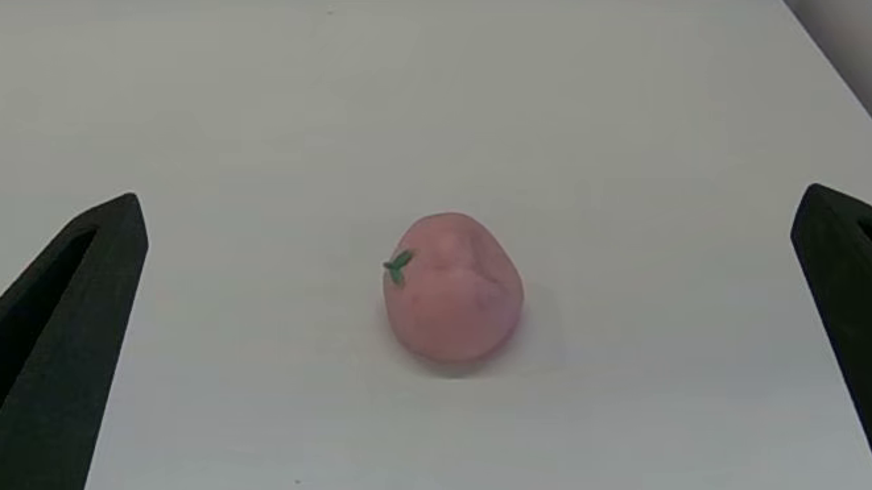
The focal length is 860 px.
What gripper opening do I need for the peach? 76 mm.
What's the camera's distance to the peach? 440 mm.
